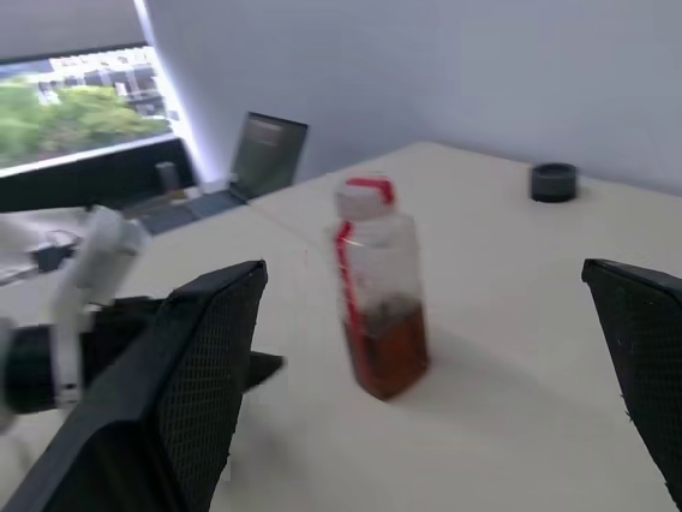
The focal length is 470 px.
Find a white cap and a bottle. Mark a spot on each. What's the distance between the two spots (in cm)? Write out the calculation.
White cap: at (366, 195), depth ≈ 29.6 cm
Bottle: at (375, 237), depth ≈ 29.9 cm
Gap in the image plane ≈ 2.7 cm
Depth gap = 29.9 - 29.6 = 0.3 cm
Straight-line distance = √(gap in the image plane² + depth gap²) = √(2.7² + 0.3²) = 2.7 cm
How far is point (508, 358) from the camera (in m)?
0.355
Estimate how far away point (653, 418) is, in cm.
7.7
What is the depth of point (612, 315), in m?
0.091
